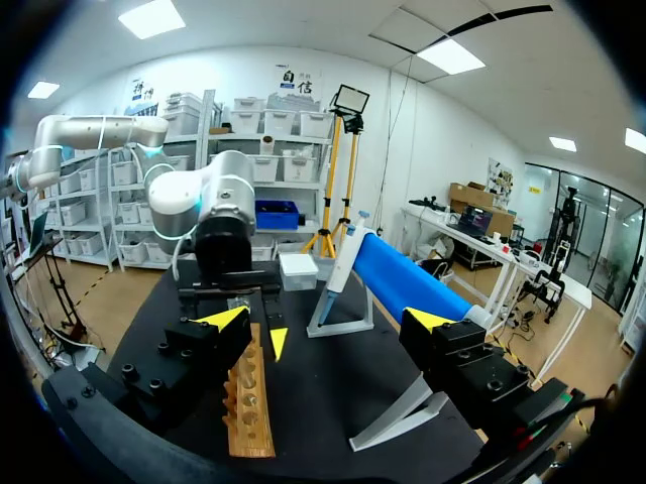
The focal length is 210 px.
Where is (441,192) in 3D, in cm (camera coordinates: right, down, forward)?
(175.9, -66.6, 290.1)

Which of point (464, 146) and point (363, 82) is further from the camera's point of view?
point (464, 146)

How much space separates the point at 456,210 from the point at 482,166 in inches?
49.13

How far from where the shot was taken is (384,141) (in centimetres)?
242.8

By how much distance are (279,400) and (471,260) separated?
10.361 feet

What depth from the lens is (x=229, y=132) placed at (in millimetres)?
1572

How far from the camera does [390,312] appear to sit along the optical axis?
9.81 inches

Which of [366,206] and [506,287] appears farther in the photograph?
[366,206]

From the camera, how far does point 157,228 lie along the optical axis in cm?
30.4

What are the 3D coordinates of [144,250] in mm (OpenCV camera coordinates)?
(-1940, 163, 1643)

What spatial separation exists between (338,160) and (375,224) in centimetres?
96.8

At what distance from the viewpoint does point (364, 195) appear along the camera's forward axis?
8.470 feet

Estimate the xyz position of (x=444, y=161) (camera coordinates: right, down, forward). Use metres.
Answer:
(1.783, -1.117, 2.752)

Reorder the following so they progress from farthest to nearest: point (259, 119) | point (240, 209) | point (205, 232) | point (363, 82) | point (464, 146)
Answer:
point (464, 146) > point (363, 82) > point (259, 119) > point (240, 209) > point (205, 232)

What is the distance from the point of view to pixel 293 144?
2.009 m

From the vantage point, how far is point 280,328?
0.725ft

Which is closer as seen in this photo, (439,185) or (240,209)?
(240,209)

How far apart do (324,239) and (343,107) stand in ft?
3.877

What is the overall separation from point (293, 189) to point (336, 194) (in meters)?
0.503

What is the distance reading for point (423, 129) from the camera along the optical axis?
250.4 centimetres

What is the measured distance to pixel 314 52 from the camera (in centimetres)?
184.0

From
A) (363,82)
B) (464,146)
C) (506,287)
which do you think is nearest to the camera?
(506,287)

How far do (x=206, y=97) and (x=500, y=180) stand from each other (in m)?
4.953
